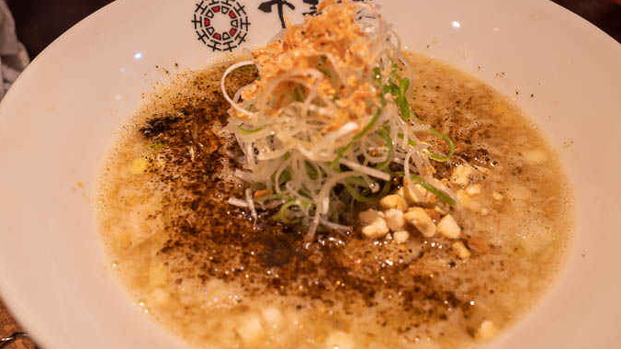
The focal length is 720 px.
the shredded white leek seen at (x=328, y=118) span across (centimetres) = 7.9
distance from camera to the shredded white leek seen at (x=328, y=118) (centimetres) = 23.9
